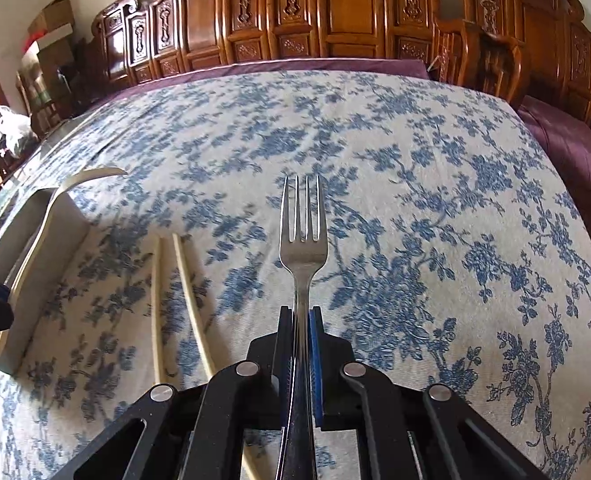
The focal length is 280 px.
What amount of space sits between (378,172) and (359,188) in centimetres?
3.0

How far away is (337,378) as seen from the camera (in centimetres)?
7.7

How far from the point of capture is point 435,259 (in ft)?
0.568

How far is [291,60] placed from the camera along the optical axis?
921mm

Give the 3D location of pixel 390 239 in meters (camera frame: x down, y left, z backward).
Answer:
(-0.001, -0.067, -0.188)

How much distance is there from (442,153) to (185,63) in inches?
54.99

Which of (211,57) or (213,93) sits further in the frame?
(211,57)

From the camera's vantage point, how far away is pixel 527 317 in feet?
0.433

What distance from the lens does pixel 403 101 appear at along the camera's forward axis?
34.0cm

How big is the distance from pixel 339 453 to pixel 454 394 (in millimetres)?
81

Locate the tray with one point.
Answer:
[30, 268]

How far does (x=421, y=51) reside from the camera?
798mm

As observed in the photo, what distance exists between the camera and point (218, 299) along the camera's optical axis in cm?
17.4

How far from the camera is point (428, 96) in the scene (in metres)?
0.354

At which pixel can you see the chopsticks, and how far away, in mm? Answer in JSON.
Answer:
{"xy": [190, 299], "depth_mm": 170}

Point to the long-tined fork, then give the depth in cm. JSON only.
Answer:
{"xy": [304, 246], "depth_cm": 14.7}

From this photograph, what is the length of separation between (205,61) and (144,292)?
1334 millimetres

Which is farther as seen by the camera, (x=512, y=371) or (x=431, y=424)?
(x=512, y=371)

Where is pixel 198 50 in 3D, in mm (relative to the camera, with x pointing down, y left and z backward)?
(-940, 480, -1057)

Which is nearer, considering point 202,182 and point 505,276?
point 505,276
